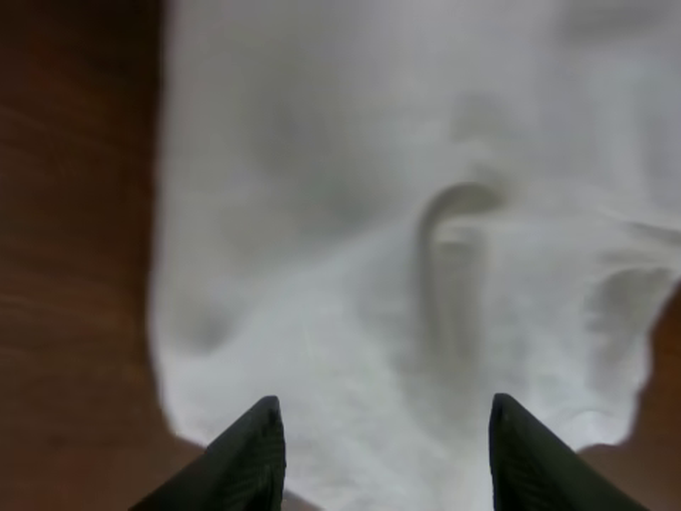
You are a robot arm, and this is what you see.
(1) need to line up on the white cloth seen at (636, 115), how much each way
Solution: To point right at the white cloth, I need to shift 3.0 in right and 1.9 in up.
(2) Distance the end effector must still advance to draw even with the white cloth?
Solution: Moving straight along its axis, the tool tip reaches the level of the white cloth after 3.0 in.
